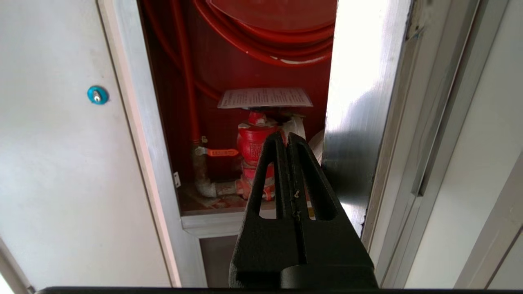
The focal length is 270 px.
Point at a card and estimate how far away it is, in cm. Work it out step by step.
Position in the image: (264, 97)
Endpoints: (221, 98), (308, 96)
Size in pixels = √((308 - 221)² + (98 - 96)²) = 87 px
Actual size ≈ 19.4 cm
Depth = focal length × actual size / size in pixels = 270 × 19.4 / 87 = 60.2 cm
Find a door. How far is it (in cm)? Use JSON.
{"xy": [488, 130], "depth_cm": 52.1}
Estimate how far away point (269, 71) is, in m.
0.664
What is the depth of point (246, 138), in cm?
62.9
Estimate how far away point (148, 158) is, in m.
0.768
